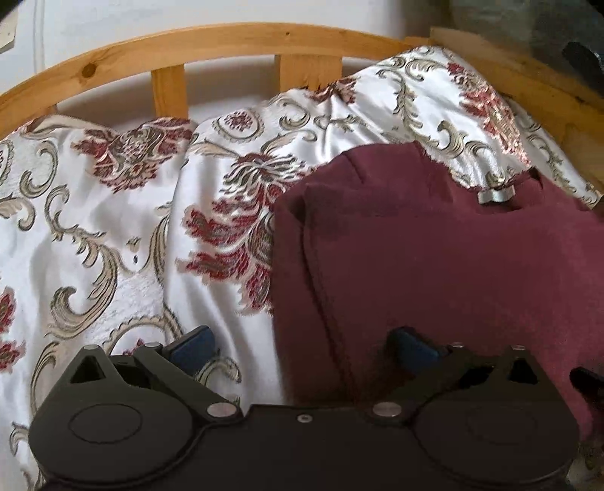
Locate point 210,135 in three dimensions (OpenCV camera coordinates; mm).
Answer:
(-113, -154, 305)

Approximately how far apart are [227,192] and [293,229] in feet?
0.261

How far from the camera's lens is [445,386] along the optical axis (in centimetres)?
7.0

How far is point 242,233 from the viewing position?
0.203 m

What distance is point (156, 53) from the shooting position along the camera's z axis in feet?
0.879

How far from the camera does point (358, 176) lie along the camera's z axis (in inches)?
8.58

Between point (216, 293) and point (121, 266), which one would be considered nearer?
point (216, 293)

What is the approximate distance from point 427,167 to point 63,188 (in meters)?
0.393

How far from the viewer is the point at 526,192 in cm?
23.8

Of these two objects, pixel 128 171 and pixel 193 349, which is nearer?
pixel 193 349

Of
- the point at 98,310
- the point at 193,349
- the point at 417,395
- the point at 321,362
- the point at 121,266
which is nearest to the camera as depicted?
the point at 417,395

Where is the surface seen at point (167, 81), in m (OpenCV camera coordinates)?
(-0.190, -0.255, 0.306)

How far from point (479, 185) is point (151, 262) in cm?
33.2

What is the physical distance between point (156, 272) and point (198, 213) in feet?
0.184

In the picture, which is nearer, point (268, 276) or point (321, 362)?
point (321, 362)

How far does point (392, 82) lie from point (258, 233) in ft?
1.037

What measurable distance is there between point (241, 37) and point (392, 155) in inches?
11.54

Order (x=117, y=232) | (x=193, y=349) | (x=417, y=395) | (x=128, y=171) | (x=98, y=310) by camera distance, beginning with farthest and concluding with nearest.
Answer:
(x=128, y=171) > (x=117, y=232) > (x=98, y=310) > (x=193, y=349) > (x=417, y=395)

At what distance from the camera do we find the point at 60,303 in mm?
167

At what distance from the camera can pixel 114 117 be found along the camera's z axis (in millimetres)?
305

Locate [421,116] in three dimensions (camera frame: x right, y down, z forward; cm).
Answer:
(15.0, -18.9, 31.0)

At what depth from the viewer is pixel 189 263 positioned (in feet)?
0.592

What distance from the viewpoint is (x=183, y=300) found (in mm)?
166
